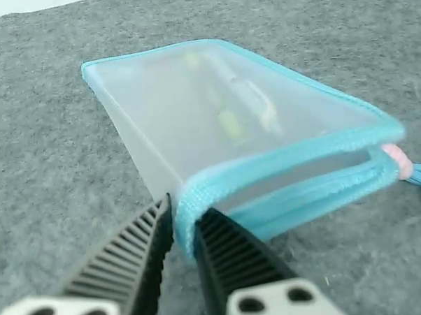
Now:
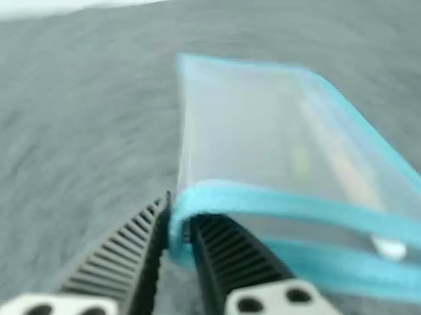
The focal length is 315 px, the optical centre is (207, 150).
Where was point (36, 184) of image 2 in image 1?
out of view
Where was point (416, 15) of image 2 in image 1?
out of view
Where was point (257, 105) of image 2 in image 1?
[181, 90]
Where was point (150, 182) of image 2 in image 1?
[80, 188]
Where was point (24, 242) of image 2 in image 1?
out of view
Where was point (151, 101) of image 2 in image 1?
[74, 103]
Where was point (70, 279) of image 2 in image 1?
on the gripper
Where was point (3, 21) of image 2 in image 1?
out of view
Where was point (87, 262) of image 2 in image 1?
on the gripper
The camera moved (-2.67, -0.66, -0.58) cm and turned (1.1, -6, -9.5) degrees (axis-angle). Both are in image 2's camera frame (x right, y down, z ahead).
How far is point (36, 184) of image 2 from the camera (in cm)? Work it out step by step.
Same point in image 1: out of view, so can't triangulate
Estimated depth ≈ 23.9 cm
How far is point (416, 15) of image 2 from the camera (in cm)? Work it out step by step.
Same point in image 1: out of view, so can't triangulate
Estimated depth ≈ 35.5 cm
